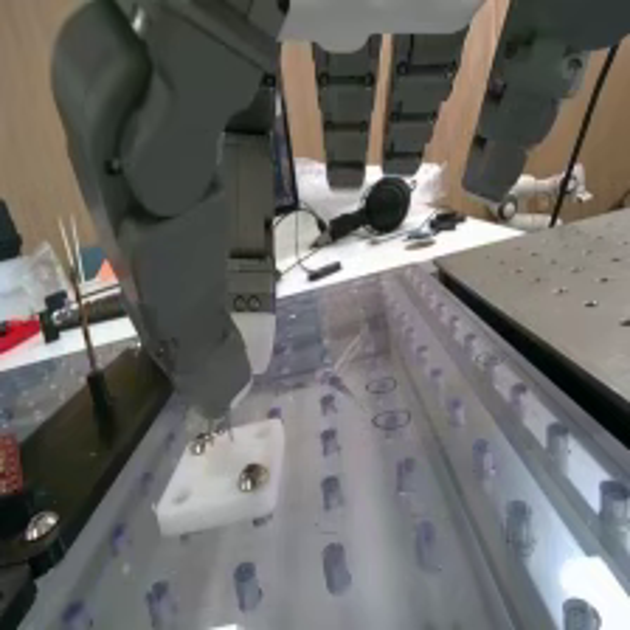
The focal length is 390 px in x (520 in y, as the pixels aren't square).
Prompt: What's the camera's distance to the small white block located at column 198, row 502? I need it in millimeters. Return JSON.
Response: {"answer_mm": 123}

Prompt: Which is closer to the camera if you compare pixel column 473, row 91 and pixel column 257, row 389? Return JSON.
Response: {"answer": "pixel column 257, row 389"}

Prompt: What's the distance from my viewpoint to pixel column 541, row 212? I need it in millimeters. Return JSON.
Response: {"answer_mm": 2553}

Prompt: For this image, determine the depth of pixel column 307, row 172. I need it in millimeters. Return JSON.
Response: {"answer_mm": 1005}

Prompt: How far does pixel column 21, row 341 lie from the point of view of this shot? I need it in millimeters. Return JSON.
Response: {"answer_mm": 832}

